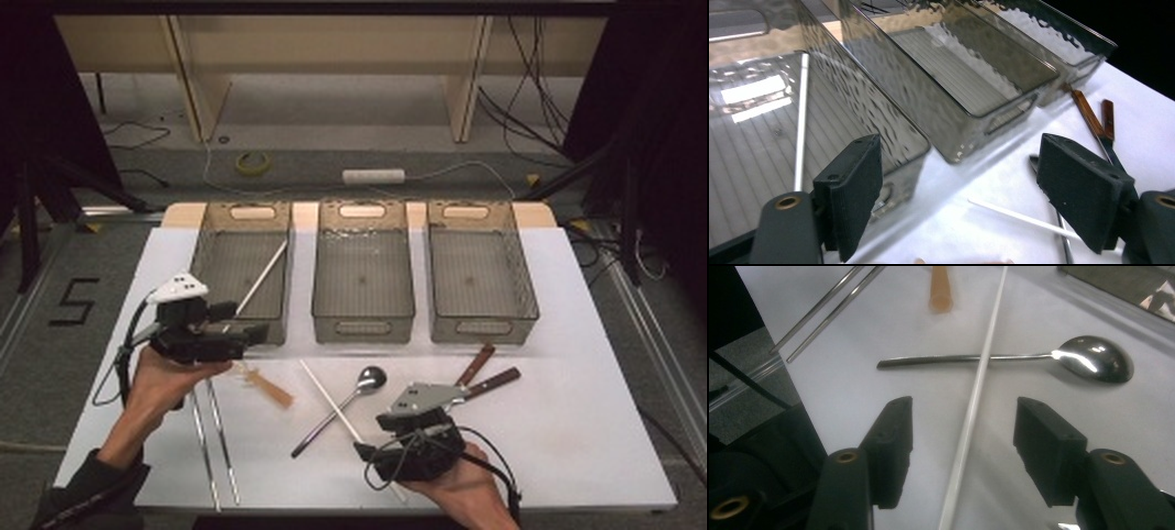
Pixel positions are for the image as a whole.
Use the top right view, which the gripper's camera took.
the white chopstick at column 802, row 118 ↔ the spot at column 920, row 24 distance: 272 mm
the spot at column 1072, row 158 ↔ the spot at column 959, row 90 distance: 265 mm
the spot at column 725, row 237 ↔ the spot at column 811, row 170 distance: 72 mm
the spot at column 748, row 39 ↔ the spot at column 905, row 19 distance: 222 mm
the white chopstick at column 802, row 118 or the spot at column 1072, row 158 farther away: the white chopstick at column 802, row 118
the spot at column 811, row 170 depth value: 216 mm
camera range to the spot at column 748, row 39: 275 mm
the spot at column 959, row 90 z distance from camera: 336 mm
